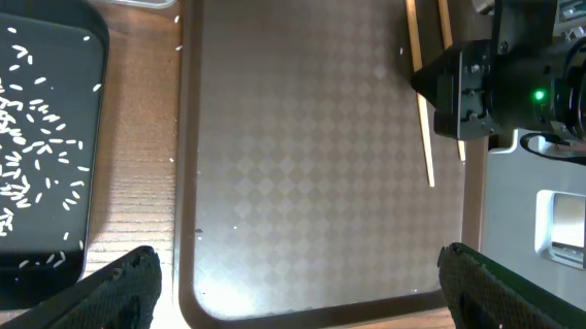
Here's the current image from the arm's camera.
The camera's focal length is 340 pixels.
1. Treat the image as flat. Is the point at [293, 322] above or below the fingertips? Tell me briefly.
The point at [293, 322] appears below the fingertips in the image.
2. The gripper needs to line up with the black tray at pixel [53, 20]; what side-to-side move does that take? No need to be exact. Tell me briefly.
About 0.16 m left.
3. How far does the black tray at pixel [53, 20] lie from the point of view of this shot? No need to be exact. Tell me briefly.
About 0.22 m.
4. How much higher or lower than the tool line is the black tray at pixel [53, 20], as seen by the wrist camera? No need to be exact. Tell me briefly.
Shift 0.05 m up to line up.
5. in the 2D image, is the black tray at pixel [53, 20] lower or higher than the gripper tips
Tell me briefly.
The black tray at pixel [53, 20] is higher in the 2D image.
